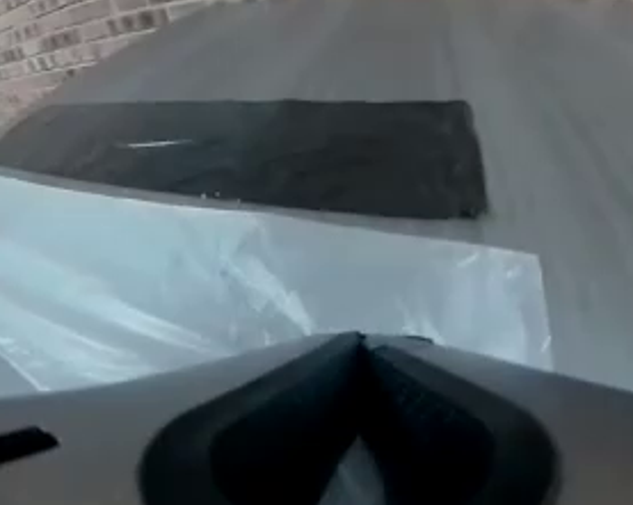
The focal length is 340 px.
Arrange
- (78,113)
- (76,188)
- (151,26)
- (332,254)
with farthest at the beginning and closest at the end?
1. (151,26)
2. (78,113)
3. (76,188)
4. (332,254)

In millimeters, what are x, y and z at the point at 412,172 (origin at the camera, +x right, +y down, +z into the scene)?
(49, -40, 168)

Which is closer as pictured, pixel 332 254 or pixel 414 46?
pixel 332 254

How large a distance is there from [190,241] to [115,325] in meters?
0.053

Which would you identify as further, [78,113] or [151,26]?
[151,26]

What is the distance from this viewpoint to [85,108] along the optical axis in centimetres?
29.9

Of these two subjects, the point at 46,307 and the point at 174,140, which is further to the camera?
the point at 174,140

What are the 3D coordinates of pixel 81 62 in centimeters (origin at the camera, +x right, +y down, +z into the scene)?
(-73.8, -53.1, 84.4)

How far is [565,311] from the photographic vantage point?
0.356 ft

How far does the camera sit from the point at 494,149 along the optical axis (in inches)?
6.62

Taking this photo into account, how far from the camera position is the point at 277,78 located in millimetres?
270

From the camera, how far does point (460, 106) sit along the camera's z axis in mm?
201

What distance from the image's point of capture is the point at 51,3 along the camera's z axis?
704 mm

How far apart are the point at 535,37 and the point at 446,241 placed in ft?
1.014

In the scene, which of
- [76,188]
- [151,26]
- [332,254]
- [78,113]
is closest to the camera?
[332,254]

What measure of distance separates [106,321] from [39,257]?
0.067 metres

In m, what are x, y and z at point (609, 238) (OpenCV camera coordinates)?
(0.125, 0.001, 0.120)

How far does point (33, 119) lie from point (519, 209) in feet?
1.506

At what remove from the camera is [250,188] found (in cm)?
18.0

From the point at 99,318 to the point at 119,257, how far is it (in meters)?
0.032

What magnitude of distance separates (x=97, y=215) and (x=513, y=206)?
222 millimetres

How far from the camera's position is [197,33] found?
434 mm

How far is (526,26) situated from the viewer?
0.982 ft
